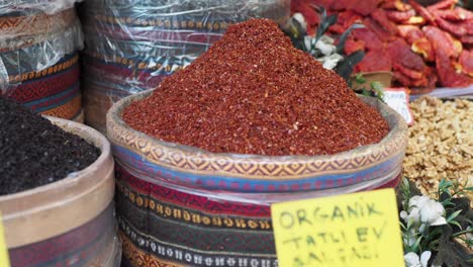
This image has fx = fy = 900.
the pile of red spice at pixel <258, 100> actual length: 1 ft
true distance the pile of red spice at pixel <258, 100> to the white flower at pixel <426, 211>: 1 ft
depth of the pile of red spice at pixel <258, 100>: 4 ft
